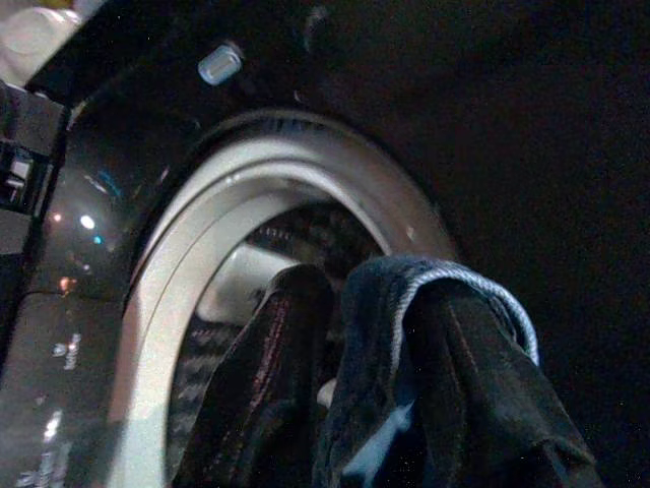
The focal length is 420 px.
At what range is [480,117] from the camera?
181 mm

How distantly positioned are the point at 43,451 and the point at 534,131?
17.84 inches

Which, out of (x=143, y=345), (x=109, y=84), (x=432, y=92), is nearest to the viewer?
(x=432, y=92)

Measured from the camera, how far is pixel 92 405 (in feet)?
1.323

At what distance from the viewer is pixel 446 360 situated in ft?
0.219

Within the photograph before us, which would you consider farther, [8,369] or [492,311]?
[8,369]

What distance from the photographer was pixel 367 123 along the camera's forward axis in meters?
0.247

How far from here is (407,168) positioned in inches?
9.06

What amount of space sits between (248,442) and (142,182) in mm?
394

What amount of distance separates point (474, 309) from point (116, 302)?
0.441 meters

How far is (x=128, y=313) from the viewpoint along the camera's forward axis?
45.7 cm

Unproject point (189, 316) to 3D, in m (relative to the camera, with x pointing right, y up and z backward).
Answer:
(-0.174, -0.088, -0.517)

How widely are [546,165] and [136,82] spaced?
33.1cm

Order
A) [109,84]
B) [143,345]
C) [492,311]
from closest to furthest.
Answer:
[492,311]
[109,84]
[143,345]

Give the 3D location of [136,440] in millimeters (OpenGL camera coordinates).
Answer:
(-225, -228, -482)

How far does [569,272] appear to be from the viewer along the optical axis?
0.151 meters

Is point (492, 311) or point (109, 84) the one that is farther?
point (109, 84)

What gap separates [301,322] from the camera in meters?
0.075

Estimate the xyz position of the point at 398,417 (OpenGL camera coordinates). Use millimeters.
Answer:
(13, -32, -76)

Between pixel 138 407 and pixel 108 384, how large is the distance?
85 millimetres

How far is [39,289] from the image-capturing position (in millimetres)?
384

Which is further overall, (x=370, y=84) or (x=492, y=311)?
(x=370, y=84)

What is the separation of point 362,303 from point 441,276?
0.068 feet
